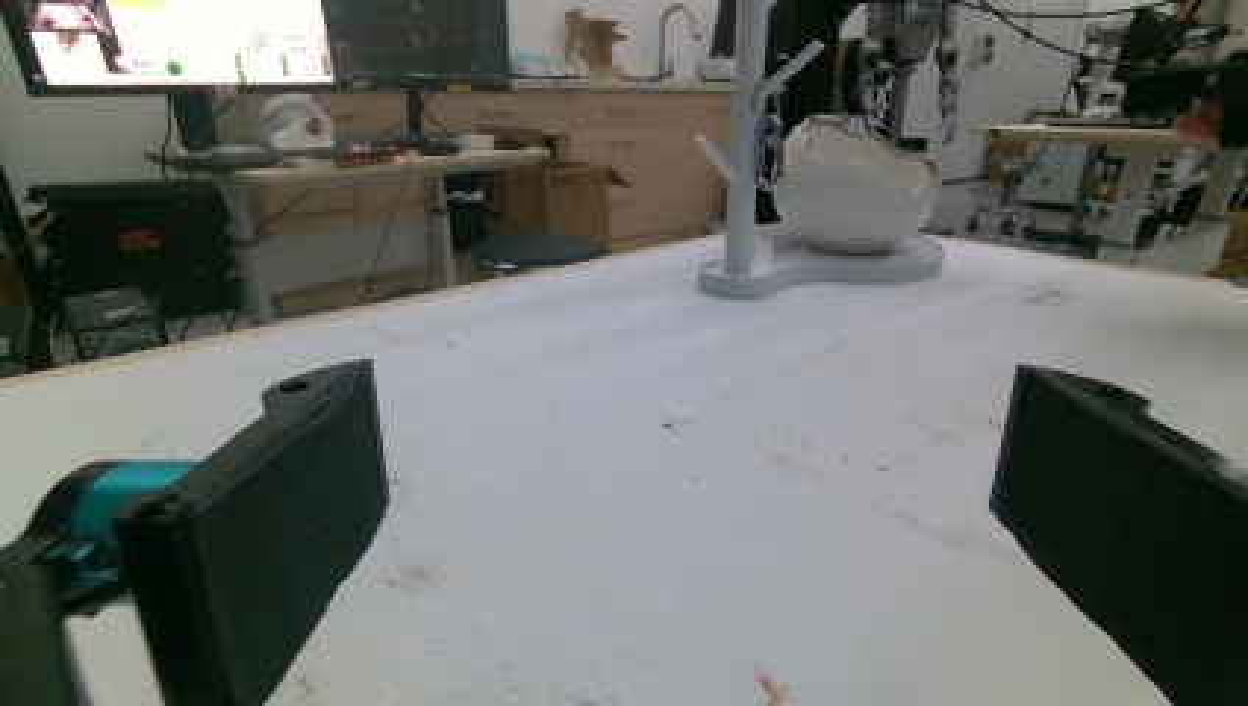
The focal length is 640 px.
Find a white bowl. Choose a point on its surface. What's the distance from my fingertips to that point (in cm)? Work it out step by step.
Where the fingertips would meet: at (678, 395), depth ~ 11.4 cm
White bowl: at (855, 192), depth ~ 49.0 cm
Ahead = object depth - fingertip depth = 49.0 - 11.4 = 37.6 cm
Right of the fingertips ~ 16.7 cm
Down from the fingertips ~ -13.1 cm
Distance = sqrt(ahead**2 + right**2 + down**2) = sqrt(37.6**2 + 16.7**2 + (-13.1)**2) = 43.2 cm
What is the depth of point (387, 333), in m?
0.39
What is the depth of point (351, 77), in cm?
166.5
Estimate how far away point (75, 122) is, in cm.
216.6
